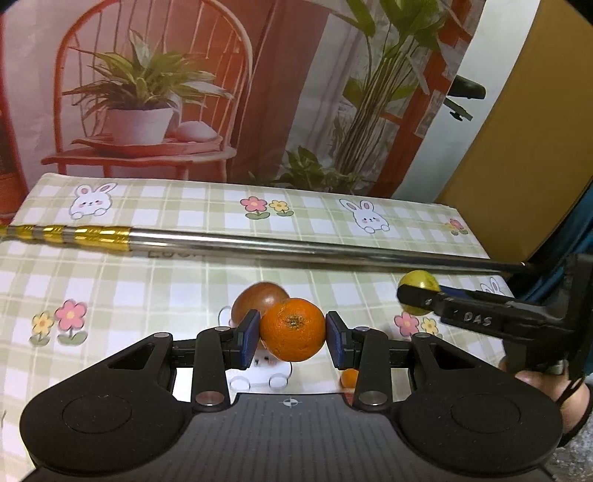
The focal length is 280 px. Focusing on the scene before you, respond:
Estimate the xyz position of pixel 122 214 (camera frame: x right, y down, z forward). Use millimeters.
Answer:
(-237, -52, 337)

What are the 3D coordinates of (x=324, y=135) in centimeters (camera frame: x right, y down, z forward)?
(7.7, -27.2, 61.6)

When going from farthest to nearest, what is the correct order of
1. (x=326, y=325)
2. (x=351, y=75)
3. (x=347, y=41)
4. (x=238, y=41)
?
(x=351, y=75)
(x=347, y=41)
(x=238, y=41)
(x=326, y=325)

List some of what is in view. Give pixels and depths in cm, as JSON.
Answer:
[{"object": "apple", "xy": [422, 283], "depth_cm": 24.7}, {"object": "reddish-brown fruit", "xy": [259, 300], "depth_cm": 24.8}, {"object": "long silver rod", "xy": [314, 250], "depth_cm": 35.5}, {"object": "green-checked cloth", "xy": [155, 282], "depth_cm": 28.8}]

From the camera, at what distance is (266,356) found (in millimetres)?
271

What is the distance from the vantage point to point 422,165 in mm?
1093

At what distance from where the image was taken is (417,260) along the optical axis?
40.2 centimetres

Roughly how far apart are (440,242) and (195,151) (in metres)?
0.546

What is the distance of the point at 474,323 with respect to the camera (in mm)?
171

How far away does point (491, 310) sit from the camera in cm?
16.0

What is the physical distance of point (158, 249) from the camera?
0.306m

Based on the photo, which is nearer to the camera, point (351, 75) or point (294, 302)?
point (294, 302)

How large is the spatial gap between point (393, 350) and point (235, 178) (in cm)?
61.5

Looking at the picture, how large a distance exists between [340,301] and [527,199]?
0.561 metres

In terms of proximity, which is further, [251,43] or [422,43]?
[422,43]

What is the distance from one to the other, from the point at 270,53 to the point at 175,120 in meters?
0.230

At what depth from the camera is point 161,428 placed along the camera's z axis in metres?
0.046

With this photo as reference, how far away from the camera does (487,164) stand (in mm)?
526
